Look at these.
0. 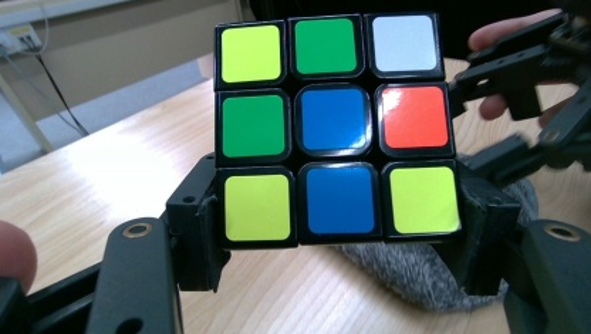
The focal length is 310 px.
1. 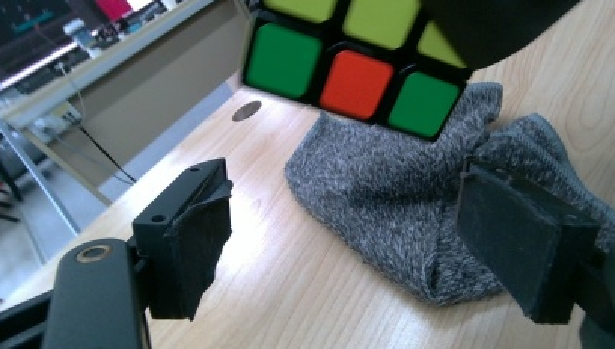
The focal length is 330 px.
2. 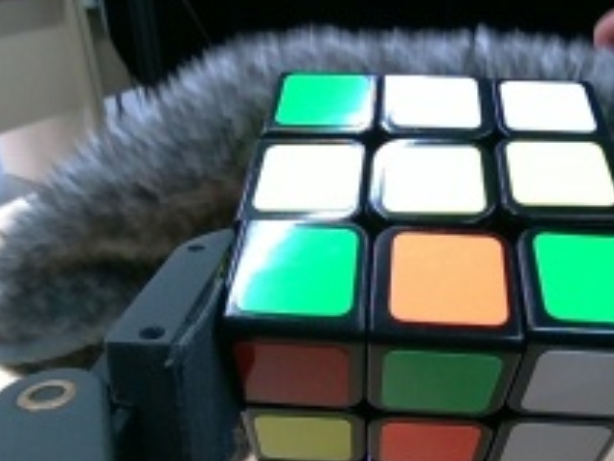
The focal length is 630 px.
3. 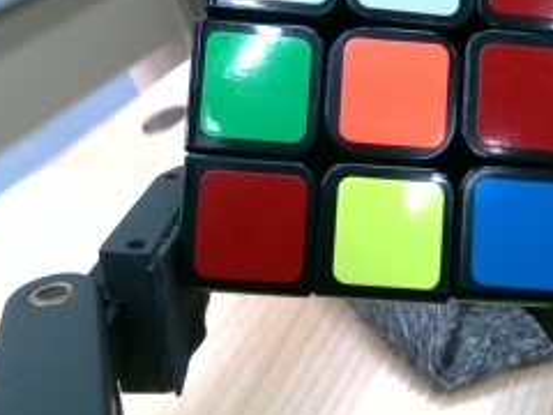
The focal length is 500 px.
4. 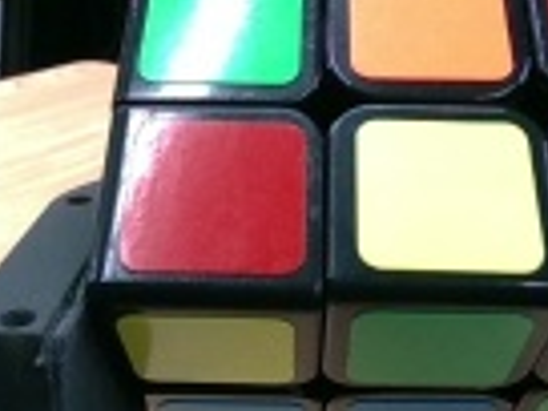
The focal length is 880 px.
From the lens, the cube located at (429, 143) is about 8.2 cm away.
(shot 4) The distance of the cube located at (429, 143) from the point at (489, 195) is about 0.8 cm.
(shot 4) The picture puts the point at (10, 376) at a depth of 7.4 cm.
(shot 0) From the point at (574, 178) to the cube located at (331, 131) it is 28.5 cm.
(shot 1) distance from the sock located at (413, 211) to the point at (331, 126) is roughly 15.6 cm
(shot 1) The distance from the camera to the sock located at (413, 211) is 20.7 cm.
